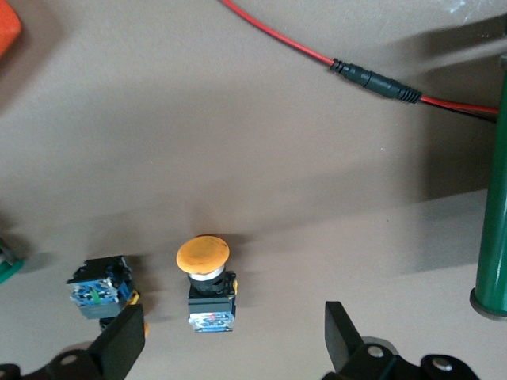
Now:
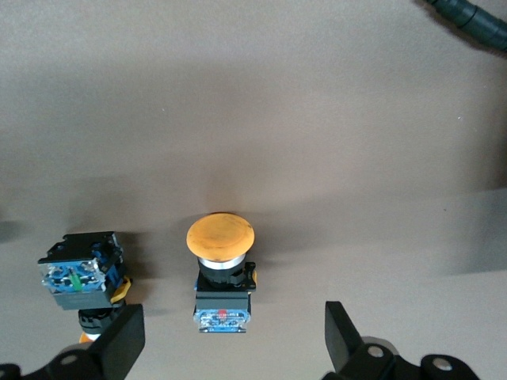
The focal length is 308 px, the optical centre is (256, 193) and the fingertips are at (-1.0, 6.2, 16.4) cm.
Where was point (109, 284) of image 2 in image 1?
[121, 297]
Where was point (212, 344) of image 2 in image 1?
[207, 343]
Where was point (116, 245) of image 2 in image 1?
[125, 265]
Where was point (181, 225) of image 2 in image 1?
[175, 247]
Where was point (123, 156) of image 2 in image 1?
[124, 198]
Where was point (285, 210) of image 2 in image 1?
[255, 229]
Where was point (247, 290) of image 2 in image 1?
[228, 296]
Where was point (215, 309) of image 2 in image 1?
[204, 313]
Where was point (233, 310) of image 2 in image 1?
[219, 313]
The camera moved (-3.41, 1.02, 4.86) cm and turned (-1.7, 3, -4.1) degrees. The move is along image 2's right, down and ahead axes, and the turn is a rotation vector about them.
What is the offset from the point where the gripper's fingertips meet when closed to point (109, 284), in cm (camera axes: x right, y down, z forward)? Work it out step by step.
Match in image 1: (121, 297)
Lens distortion: small, but the parallax is too slight for a reliable depth
Depth by eye ≈ 19.0 cm
Right of the camera = (x − centre x) × depth ÷ focal length = (109 − 256) × 19.0 ÷ 308 = -9.1 cm
Down from the camera = (y − centre y) × depth ÷ focal length = (284 − 193) × 19.0 ÷ 308 = 5.6 cm
Offset = (right, down, depth) − fingertips = (-9.1, 5.6, 19.0) − (-1.0, 6.2, 16.4) = (-8.1, -0.6, 2.6) cm
Would closing now pinch that exact spot? no
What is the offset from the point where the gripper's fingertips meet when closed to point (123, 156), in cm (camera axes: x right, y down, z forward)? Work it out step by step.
Match in image 1: (124, 198)
Lens distortion: small
With the camera's turn undone = (124, 198) rotated by (1.7, -3, 4.1) degrees = (105, 179)
Disparity in y = 179 − 156 = 23 px
Pixels from centre = 179 − 193 = -14 px
Depth = (focal length × move down − pixels from centre × move ahead) ÷ disparity = (308 × 1.02 − (-14) × 4.86) ÷ 23 = (314.16 − (-68.04)) ÷ 23 = 382.2 ÷ 23 = 16.6 cm
Right of the camera = (x − centre x) × depth ÷ focal length = (123 − 256) × 16.6 ÷ 308 = -7.2 cm
Down from the camera = (y − centre y) × depth ÷ focal length = (156 − 193) × 16.6 ÷ 308 = -2.0 cm
Offset = (right, down, depth) − fingertips = (-7.2, -2.0, 16.6) − (-1.0, 6.2, 16.4) = (-6.2, -8.2, 0.2) cm
Would closing now pinch that exact spot? no
